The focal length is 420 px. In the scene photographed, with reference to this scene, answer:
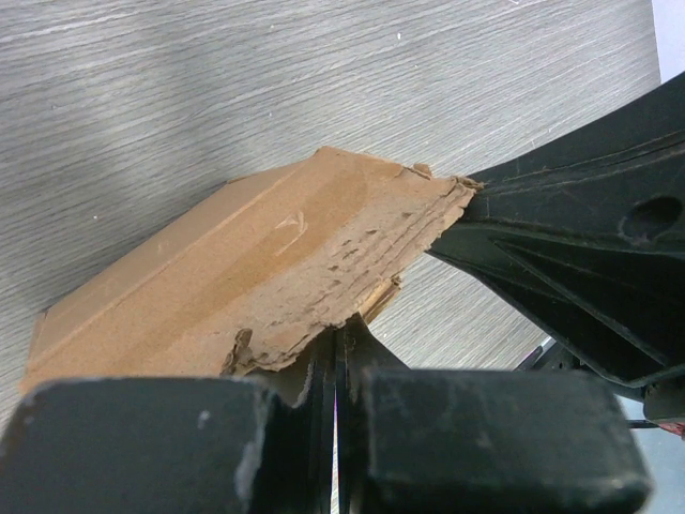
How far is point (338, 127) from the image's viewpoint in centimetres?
26.3

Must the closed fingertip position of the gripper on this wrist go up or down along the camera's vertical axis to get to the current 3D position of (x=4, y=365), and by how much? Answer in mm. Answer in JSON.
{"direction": "down", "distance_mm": 28}

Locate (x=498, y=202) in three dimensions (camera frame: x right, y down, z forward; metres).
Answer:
(0.037, -0.014, 0.101)

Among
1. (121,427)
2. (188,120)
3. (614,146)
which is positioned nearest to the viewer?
(121,427)

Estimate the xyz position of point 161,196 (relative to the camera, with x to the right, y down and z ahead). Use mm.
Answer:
(-92, -32, 212)

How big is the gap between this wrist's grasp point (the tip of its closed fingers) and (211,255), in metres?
0.052

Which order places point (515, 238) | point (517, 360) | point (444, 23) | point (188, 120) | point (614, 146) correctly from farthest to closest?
point (517, 360), point (444, 23), point (188, 120), point (515, 238), point (614, 146)

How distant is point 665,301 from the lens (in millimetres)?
97

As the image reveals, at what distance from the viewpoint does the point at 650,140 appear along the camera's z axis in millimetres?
78

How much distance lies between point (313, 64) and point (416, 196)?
0.178 m

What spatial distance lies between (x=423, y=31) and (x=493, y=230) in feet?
0.797

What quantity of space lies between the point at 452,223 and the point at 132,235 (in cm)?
16.6

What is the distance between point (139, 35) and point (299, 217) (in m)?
0.156

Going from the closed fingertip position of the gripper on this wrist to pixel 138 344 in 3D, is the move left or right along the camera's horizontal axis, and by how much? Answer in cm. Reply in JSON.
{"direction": "left", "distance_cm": 4.5}

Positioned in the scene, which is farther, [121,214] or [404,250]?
[121,214]

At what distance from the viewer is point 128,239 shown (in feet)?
0.672

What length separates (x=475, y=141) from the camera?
1.074 ft

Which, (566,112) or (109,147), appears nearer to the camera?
(109,147)

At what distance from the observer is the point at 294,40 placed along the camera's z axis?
24.3 cm

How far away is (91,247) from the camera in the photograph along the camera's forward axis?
0.197 m

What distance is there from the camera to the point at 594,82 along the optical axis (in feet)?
1.347

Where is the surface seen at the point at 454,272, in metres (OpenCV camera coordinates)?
(0.086, 0.010, 0.325)

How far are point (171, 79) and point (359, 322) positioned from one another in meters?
0.168

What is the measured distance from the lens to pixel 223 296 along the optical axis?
102 millimetres

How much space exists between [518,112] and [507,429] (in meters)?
0.375

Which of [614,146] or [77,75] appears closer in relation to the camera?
[614,146]

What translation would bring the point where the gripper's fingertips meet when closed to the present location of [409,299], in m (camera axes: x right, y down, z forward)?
(0.051, 0.010, 0.153)
